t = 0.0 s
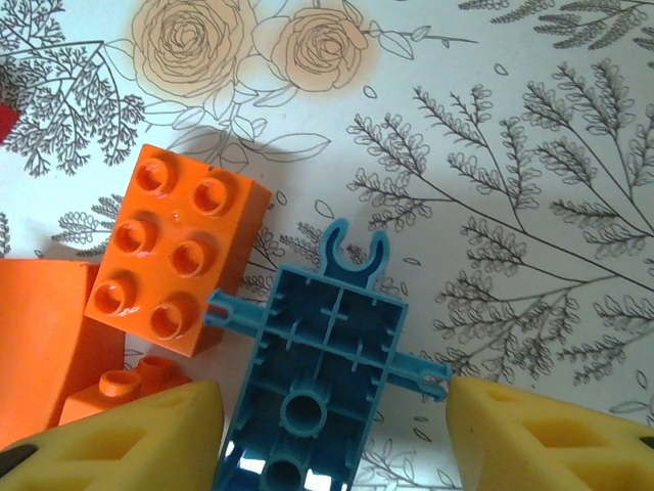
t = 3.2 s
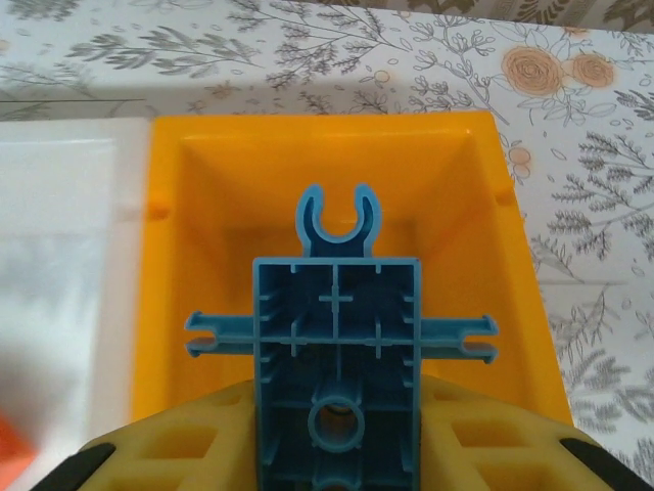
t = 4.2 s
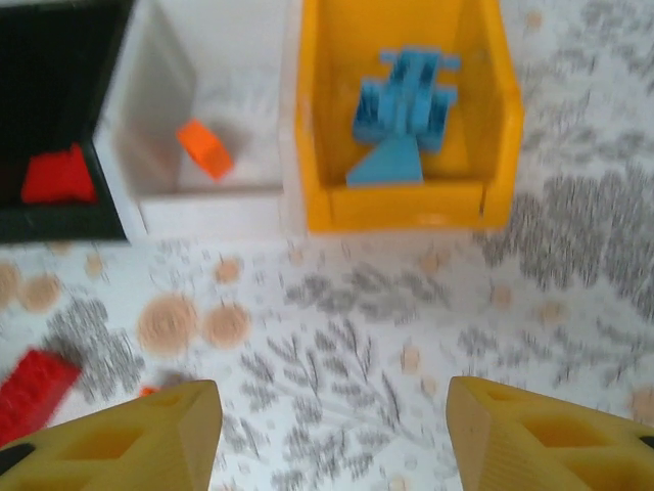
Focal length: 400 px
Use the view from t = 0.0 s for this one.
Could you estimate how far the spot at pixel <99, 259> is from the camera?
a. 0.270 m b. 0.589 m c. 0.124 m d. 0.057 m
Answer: c.
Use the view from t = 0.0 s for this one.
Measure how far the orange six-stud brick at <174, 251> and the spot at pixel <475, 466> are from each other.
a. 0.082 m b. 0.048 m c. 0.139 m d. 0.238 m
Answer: a.
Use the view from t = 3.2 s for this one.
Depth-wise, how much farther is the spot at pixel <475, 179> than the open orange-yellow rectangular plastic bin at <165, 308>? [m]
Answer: 0.028 m.
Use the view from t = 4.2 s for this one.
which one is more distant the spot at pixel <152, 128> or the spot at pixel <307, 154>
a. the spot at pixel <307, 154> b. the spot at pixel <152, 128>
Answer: b.
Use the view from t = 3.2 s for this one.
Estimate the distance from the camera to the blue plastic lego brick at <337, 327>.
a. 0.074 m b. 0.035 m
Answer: a.
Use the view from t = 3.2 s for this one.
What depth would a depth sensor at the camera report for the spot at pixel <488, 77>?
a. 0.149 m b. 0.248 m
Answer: b.
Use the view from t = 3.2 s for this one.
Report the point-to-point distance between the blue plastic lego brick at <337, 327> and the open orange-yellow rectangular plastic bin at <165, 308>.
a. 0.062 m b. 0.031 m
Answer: a.
